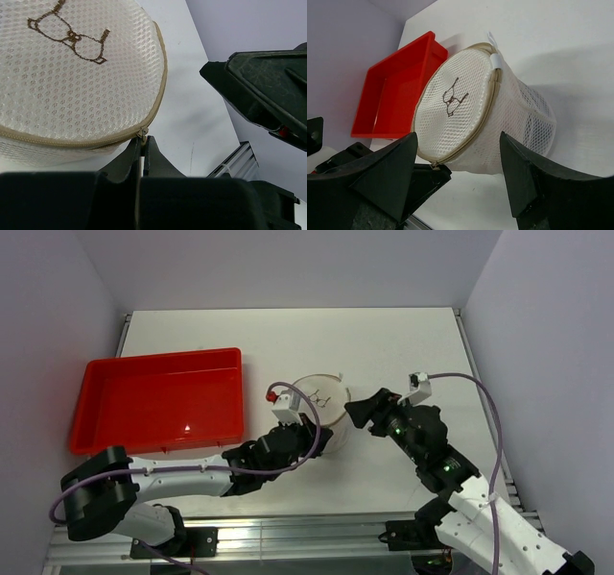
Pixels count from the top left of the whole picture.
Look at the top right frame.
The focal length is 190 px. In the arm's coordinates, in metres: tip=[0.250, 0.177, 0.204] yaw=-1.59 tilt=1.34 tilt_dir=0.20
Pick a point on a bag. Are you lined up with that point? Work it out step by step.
Bag: at (475, 105)
Where the gripper would land if it went straight down: (551, 162)
Error right in the picture ≈ -0.014 m
Error up in the picture ≈ 0.045 m
Picture right, in the arm's axes = (cos(yaw), sin(yaw)) = (cos(-1.59), sin(-1.59)) = (-0.019, -1.000)
Picture up, in the arm's axes = (-sin(yaw), cos(yaw)) = (1.000, -0.019)
Move = error right × picture right + error up × picture up = -0.014 × (-0.019, -1.000) + 0.045 × (1.000, -0.019) = (0.045, 0.013) m
New position = tip + move = (0.250, 0.177) + (0.045, 0.013) = (0.295, 0.190) m
Length of the move = √(0.045² + 0.013²) = 0.047 m
Lined up (within 0.02 m)? 0.047 ≥ 0.02, so no
